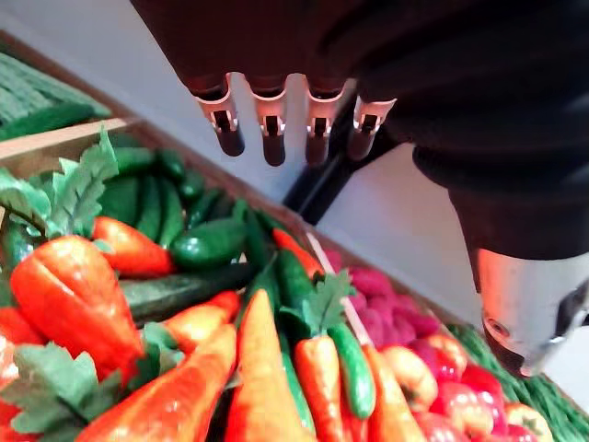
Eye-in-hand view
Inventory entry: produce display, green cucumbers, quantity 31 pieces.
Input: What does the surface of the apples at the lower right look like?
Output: They have a mottled mix of red and pale yellow patches.
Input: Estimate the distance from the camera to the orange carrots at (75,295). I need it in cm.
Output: ~13.0 cm
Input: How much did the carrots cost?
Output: I can't tell the price of the carrots from this photo.
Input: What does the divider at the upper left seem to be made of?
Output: Light-coloured wood
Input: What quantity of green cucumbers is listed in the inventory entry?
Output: 31 pieces
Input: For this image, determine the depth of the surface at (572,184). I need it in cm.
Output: ~6.5 cm
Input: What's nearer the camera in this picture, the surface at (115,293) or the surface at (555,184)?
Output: The surface at (555,184)
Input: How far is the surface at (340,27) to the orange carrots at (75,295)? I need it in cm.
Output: ~15.2 cm
